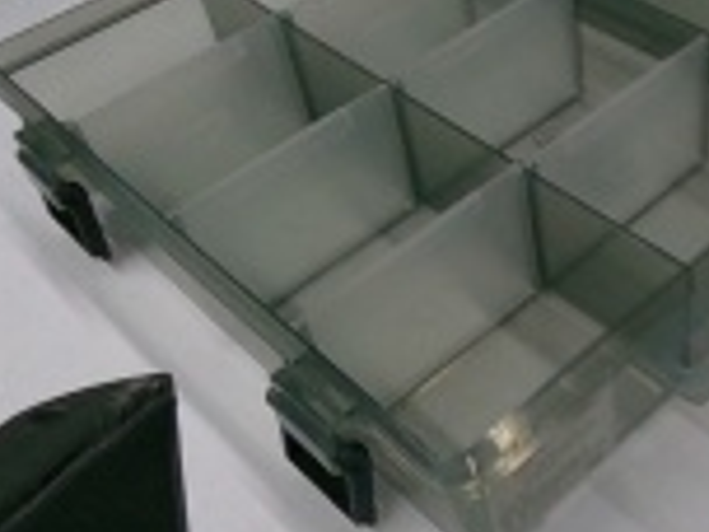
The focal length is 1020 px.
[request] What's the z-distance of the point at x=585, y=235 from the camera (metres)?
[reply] 0.220
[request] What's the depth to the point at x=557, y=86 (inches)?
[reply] 11.6
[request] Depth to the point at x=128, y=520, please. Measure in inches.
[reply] 3.2
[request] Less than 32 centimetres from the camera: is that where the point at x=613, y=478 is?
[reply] Yep
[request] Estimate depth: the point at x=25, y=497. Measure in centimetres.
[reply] 7.2
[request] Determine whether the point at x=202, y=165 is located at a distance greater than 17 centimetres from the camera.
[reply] Yep
